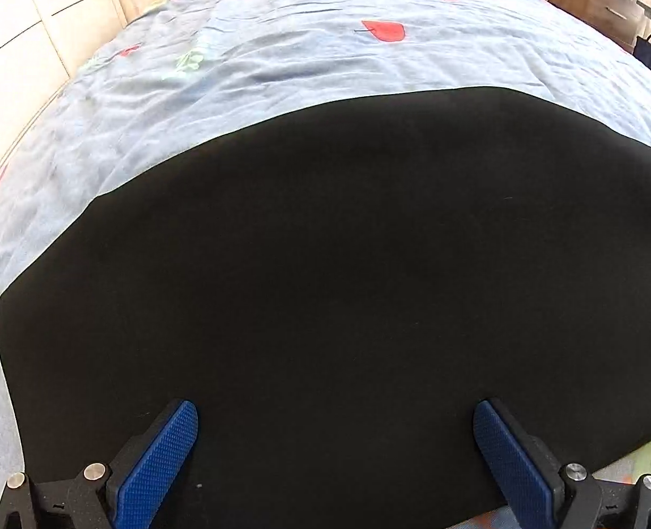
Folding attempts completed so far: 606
Could you check if the point at [356, 279] is closer to the camera than 0.078 m? Write 1 for yes and 0 for no.
0
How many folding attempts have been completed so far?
So far, 606 folding attempts have been completed.
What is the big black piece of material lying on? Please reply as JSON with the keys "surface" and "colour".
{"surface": "bedspread", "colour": "light blue"}
Distance between the blue bedspread at [307, 60] and the point at [356, 279] please
0.209 m
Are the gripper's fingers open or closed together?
Open, spread apart
Depth to the blue bedspread at [307, 60], please.
0.236 m
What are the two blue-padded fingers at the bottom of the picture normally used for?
Gripping and picking up objects
How far off is the surface at [575, 315] from whoever took this picture?
0.115 m
